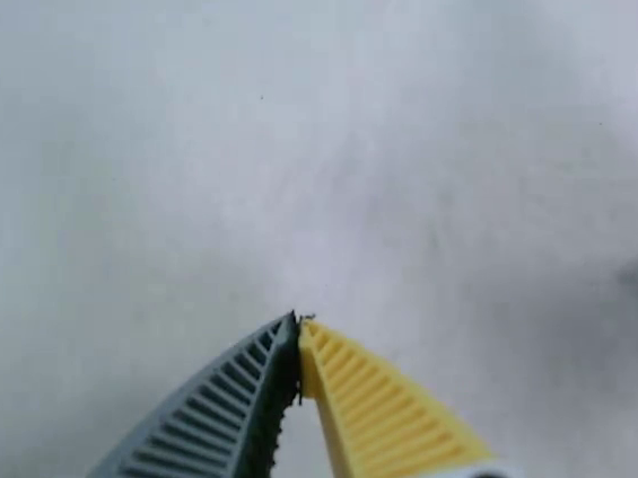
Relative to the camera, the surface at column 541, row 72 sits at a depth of 22.9 cm.
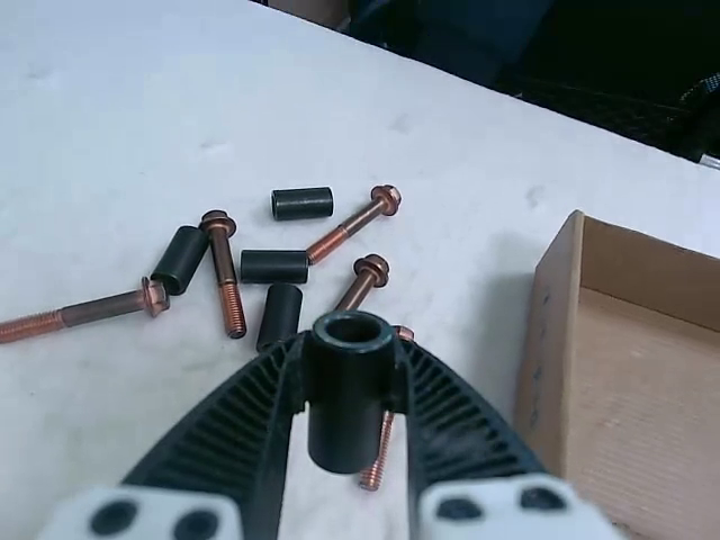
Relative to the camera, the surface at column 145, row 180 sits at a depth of 31.0 cm.
